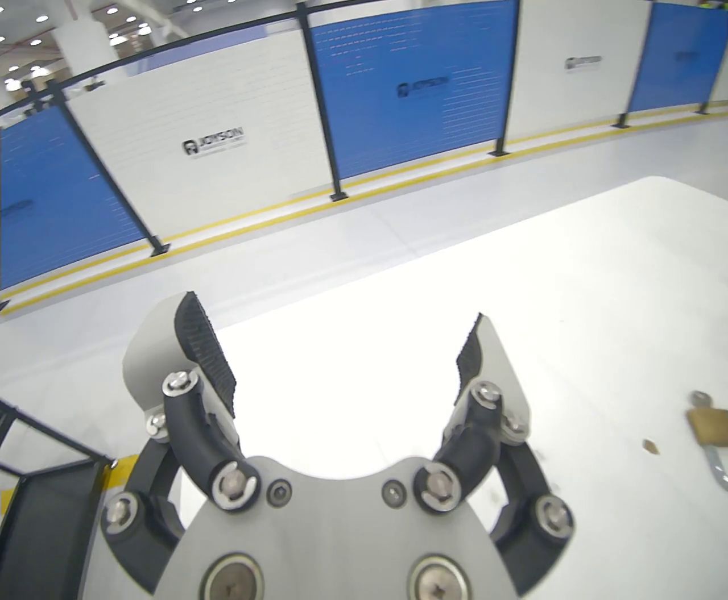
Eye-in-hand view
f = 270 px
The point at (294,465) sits 10.1in from the camera.
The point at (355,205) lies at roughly 80.8in from the camera.
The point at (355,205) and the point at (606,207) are 68.1in apart.
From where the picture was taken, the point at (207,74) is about 59.3in away.
